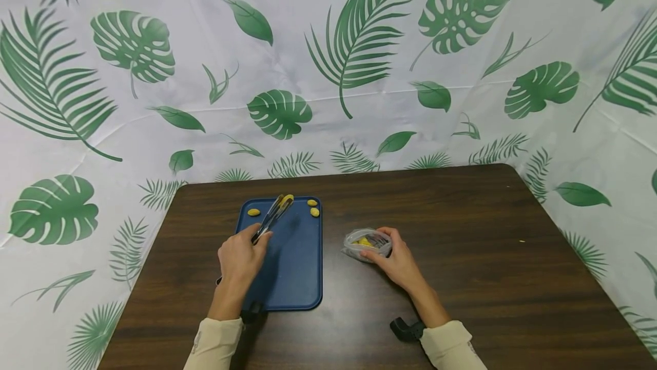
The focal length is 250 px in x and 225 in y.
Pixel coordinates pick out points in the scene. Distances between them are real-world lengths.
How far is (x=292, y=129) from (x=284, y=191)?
0.213 m

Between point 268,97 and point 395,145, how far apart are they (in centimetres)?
35.8

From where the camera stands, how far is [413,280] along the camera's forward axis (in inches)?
18.55

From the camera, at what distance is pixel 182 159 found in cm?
68.4

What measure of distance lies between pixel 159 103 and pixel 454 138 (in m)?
0.735

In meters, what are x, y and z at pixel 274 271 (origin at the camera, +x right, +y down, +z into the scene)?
(-0.116, 0.218, 0.562)

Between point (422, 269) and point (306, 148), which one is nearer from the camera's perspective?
point (422, 269)

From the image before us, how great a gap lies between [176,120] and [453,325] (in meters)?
0.743

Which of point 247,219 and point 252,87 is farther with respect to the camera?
point 247,219

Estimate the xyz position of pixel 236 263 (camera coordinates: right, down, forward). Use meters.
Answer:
(-0.158, 0.154, 0.436)

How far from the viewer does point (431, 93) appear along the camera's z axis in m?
0.552

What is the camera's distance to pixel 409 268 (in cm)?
48.3

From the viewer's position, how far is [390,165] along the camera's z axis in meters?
0.737

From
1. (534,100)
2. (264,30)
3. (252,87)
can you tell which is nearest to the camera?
(264,30)

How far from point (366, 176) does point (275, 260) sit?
0.379 m

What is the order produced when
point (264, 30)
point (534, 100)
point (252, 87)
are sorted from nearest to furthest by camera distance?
1. point (264, 30)
2. point (252, 87)
3. point (534, 100)

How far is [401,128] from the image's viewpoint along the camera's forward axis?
2.053 feet

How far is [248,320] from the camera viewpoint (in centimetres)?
44.3

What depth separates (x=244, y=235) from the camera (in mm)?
459

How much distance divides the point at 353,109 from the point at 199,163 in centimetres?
46.3

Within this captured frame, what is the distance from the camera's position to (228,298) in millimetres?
401

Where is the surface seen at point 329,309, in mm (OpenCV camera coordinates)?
(9, 285, 509)

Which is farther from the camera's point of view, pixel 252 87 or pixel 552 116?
pixel 552 116
